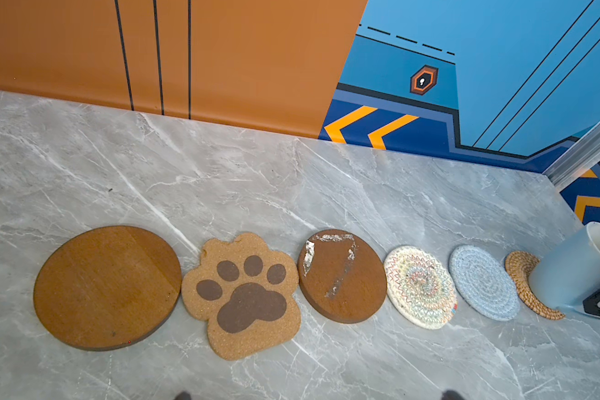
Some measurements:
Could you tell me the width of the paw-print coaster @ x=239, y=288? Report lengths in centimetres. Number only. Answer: 11.3
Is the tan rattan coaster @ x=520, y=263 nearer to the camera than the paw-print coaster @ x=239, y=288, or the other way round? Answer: paw-print coaster
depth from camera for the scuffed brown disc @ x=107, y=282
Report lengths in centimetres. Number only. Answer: 26.8
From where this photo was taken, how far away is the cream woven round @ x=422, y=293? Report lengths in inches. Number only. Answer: 15.0
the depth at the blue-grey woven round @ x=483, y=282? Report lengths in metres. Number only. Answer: 0.426
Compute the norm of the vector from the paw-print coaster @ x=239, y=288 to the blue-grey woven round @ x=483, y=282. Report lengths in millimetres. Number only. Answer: 329
